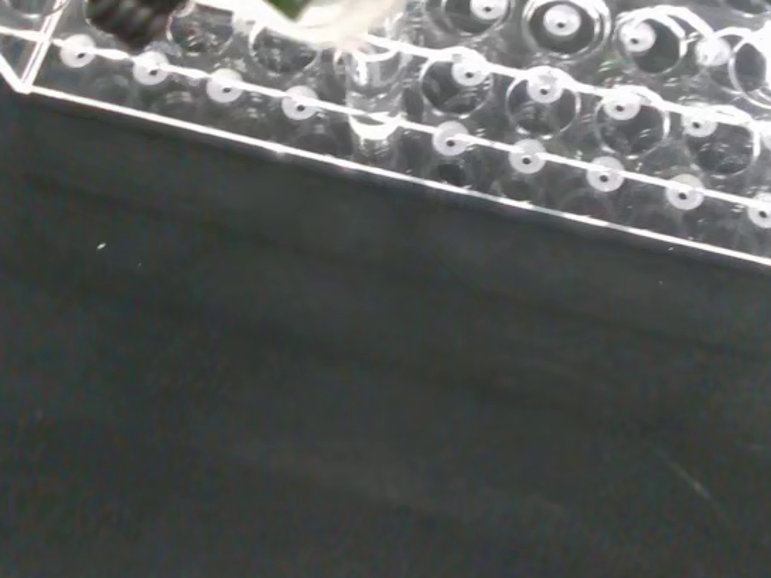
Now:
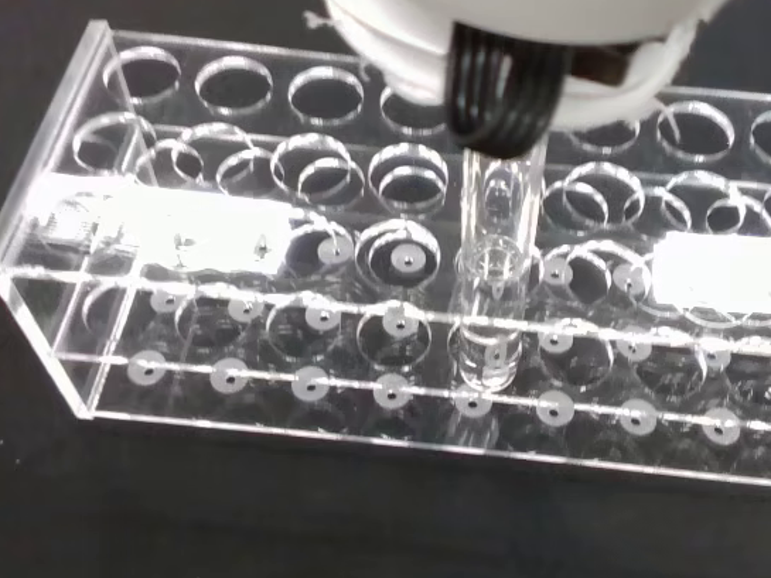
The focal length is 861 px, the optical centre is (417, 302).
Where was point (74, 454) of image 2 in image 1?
[10, 123]
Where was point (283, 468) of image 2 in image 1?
[193, 161]
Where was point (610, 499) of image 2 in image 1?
[486, 228]
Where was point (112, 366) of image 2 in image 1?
[50, 46]
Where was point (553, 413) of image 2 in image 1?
[450, 143]
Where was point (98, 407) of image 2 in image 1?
[34, 83]
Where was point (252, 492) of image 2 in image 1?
[162, 178]
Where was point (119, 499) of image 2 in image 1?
[45, 168]
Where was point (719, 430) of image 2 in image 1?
[604, 178]
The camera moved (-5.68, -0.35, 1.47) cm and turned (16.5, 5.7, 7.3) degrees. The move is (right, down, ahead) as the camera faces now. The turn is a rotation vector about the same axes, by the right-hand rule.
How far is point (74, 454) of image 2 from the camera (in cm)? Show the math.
Match in image 1: (10, 123)
Lens distortion: small
With the camera's turn undone = (10, 123) rotated by (-16.5, -5.7, -7.3) degrees = (-101, 431)
Disparity in x = -101 - 74 = -175 px
Pixels from centre = -101 - 417 = -518 px
Depth = (focal length * move right - pixels from centre * move ahead) / disparity = (861 * (-5.68) - (-518) * 1.47) / (-175) = (-4890.48 - (-761.46)) / (-175) = -4129.02 / (-175) = 23.6 cm
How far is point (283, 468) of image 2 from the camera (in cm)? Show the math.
Match in image 1: (193, 161)
Lens distortion: small
With the camera's turn undone = (193, 161) rotated by (-16.5, -5.7, -7.3) degrees = (98, 446)
Disparity in x = 98 - 283 = -185 px
Pixels from centre = 98 - 417 = -319 px
Depth = (focal length * move right - pixels from centre * move ahead) / disparity = (861 * (-5.68) - (-319) * 1.47) / (-185) = (-4890.48 - (-468.93)) / (-185) = -4421.55 / (-185) = 23.9 cm
